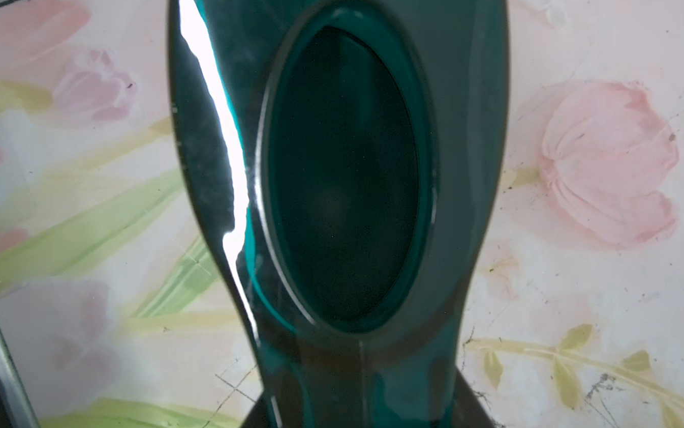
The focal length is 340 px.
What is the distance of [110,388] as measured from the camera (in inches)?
8.09

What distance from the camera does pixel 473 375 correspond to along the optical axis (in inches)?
8.52

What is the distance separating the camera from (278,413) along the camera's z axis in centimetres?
6.7

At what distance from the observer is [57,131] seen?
0.207 meters

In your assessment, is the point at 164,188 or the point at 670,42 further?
the point at 670,42

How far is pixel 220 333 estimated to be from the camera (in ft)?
0.686

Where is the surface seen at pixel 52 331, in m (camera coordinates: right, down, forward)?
(-0.157, 0.059, 0.204)

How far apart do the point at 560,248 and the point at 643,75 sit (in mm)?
138

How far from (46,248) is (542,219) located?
300mm

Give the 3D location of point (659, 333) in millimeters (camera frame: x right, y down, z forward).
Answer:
(214, 74, 224)

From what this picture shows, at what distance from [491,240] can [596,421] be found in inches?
4.93

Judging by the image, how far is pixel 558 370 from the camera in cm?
21.9

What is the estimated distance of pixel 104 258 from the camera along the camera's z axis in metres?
0.207

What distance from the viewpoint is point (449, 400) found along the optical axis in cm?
7.4

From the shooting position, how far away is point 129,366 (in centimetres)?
20.6

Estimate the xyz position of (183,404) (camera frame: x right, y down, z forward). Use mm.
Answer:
(-87, 98, 207)

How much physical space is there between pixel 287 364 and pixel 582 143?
0.816 ft

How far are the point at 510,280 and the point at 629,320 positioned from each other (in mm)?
87

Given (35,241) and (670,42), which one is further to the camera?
(670,42)

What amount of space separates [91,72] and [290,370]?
227 millimetres

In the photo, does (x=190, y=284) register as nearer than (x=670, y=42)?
Yes
